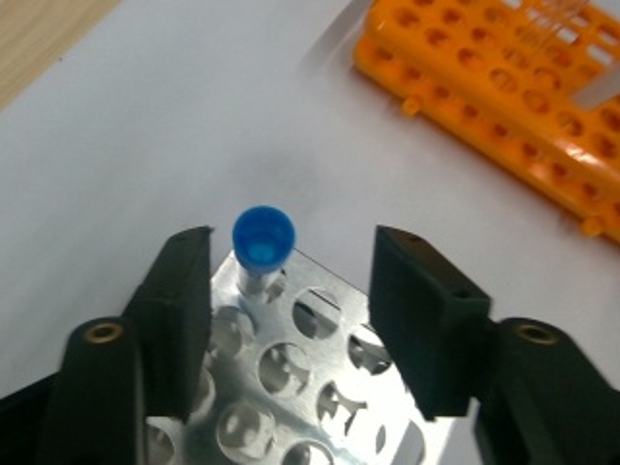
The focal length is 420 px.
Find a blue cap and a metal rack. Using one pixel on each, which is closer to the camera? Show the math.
Blue cap: pixel (264, 237), depth ≈ 10.9 cm
Metal rack: pixel (309, 374), depth ≈ 14.5 cm
Compare the depths: 10.9 < 14.5
Closer to the camera: blue cap
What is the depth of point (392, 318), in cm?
9.3
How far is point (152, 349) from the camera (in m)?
0.072
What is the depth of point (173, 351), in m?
0.072
